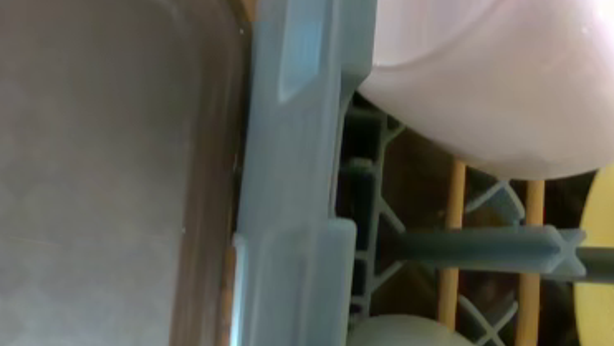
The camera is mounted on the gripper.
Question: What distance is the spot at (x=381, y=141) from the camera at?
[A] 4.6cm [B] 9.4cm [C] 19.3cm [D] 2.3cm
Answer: C

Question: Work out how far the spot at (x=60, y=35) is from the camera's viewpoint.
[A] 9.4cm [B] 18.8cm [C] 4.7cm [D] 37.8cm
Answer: B

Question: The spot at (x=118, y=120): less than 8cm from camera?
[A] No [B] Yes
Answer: A

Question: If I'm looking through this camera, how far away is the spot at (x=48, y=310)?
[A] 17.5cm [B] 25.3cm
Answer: A

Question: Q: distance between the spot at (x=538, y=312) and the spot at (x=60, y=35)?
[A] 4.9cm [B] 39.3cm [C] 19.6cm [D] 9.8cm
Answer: C

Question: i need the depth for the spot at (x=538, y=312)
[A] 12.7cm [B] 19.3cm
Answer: B

